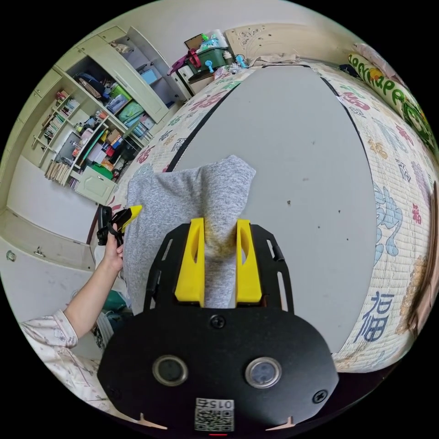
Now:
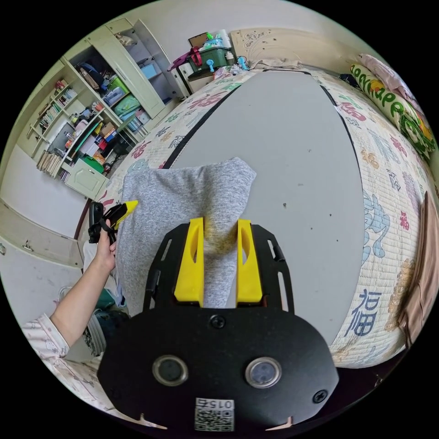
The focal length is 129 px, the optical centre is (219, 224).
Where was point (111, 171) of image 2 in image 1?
[119, 176]
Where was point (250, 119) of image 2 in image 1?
[250, 116]
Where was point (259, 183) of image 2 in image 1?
[261, 181]
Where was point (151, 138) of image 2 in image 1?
[155, 143]
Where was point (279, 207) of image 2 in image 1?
[283, 205]
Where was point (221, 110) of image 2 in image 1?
[221, 109]
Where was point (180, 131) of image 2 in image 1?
[182, 133]
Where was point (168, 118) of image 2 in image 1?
[171, 121]
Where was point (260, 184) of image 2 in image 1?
[262, 182]
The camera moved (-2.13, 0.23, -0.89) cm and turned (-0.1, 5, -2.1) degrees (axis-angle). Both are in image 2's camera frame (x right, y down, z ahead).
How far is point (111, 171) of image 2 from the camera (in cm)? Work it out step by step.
Same point in image 1: (119, 176)
Lens distortion: too large to triangulate
Estimated depth ≈ 229.0 cm
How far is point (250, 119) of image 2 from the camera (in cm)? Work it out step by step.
Same point in image 1: (250, 116)
Lens distortion: too large to triangulate
Estimated depth ≈ 39.3 cm
